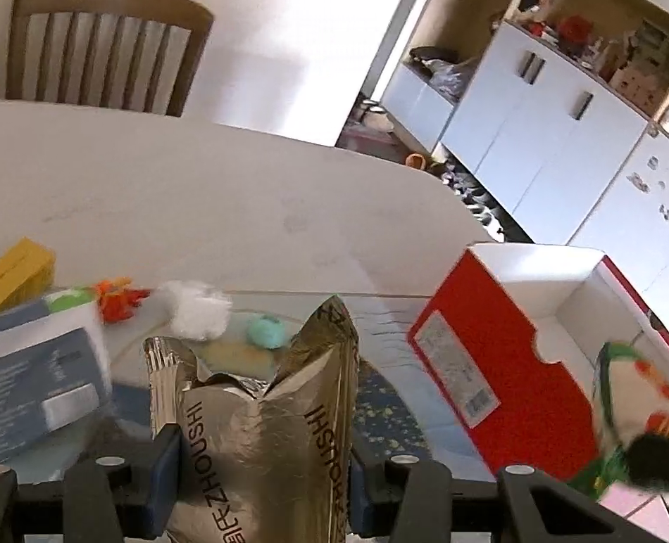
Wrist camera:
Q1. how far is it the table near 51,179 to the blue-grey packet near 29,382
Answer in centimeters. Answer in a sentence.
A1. A straight line from the table near 51,179 to the blue-grey packet near 29,382 would be 26.4 centimeters long.

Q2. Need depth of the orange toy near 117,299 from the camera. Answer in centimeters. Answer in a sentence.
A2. The orange toy near 117,299 sits 33.1 centimeters from the camera.

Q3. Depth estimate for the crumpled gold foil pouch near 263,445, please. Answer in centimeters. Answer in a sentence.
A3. Looking through the camera, the crumpled gold foil pouch near 263,445 is about 11.9 centimeters away.

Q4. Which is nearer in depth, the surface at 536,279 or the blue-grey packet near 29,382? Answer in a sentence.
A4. In this photo, of the surface at 536,279 and the blue-grey packet near 29,382, the one closer to the camera is the blue-grey packet near 29,382.

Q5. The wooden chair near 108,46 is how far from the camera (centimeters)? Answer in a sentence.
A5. The camera is separated from the wooden chair near 108,46 by 102.0 centimeters.

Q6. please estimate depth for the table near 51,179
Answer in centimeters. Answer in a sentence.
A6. The table near 51,179 appears at a camera distance of 42.0 centimeters.

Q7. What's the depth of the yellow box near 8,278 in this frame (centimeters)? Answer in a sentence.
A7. The yellow box near 8,278 has a depth from the camera of 28.8 centimeters.

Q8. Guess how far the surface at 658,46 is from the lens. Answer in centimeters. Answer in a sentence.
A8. In camera coordinates, the surface at 658,46 has a depth of 181.4 centimeters.

